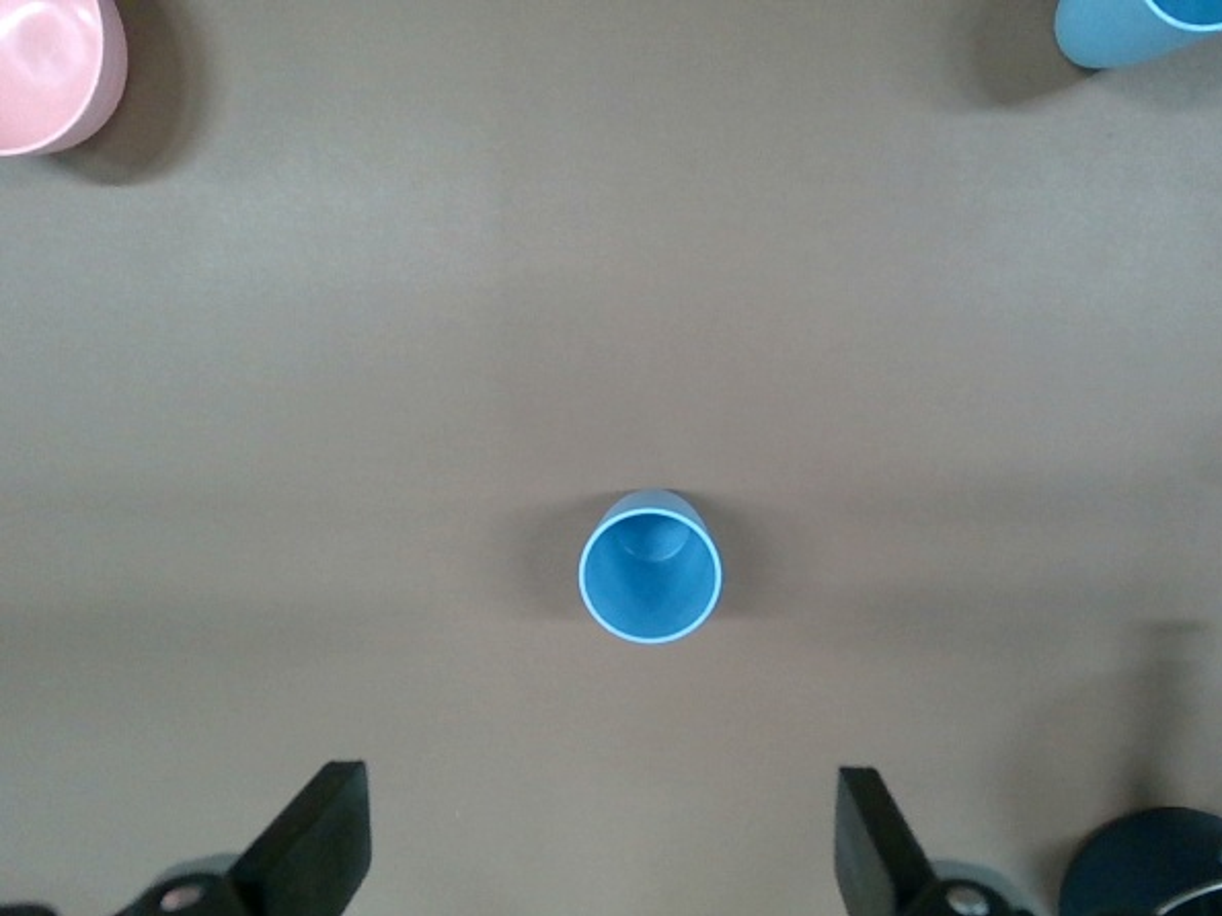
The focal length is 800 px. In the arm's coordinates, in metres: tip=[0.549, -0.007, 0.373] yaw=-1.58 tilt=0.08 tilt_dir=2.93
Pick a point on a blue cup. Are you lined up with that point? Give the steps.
Blue cup: pixel (650, 563)
Where the gripper would land: (649, 475)
Gap right in the picture ~ -0.001 m
Gap up in the picture ~ -0.060 m
Picture right, in the arm's axes = (cos(yaw), sin(yaw)) = (cos(-1.58), sin(-1.58)) = (-0.009, -1.000)
Picture up, in the arm's axes = (-sin(yaw), cos(yaw)) = (1.000, -0.009)
Move = gap right * picture right + gap up * picture up = -0.001 * (-0.009, -1.000) + (-0.060) * (1.000, -0.009) = (-0.060, 0.002) m
New position = tip + move = (0.549, -0.007) + (-0.060, 0.002) = (0.489, -0.005) m
Length of the move = sqrt((-0.060)**2 + 0.002**2) = 0.060 m
Lined up (within 0.02 m)? 0.060 >= 0.02, so no
